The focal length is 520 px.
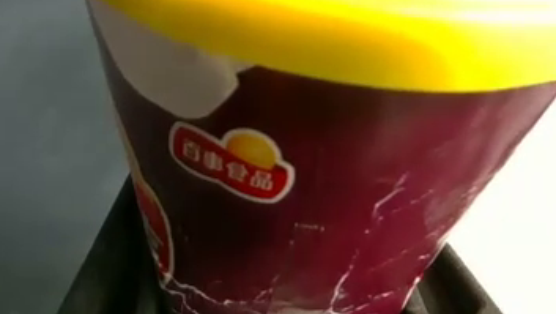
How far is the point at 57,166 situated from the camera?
273 millimetres

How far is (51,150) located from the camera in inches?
11.00

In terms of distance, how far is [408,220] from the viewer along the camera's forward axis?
63mm

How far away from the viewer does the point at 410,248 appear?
6.8 centimetres

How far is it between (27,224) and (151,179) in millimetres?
216

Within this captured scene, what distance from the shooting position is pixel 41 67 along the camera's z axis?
0.32 meters

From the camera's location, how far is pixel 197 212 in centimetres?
6.4

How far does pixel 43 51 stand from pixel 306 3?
1.095 ft

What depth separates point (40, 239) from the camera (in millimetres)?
244

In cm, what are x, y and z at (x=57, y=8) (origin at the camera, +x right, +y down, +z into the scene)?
(-15.9, -10.7, 36.1)

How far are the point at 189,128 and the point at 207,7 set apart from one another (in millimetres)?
15

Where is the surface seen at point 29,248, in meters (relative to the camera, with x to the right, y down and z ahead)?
(-0.123, 0.045, 0.240)

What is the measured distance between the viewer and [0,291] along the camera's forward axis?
0.22m

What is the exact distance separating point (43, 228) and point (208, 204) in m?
0.22

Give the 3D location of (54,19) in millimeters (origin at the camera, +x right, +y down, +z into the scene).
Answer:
(-158, -97, 353)

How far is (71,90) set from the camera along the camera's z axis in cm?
31.1

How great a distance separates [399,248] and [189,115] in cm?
3.2
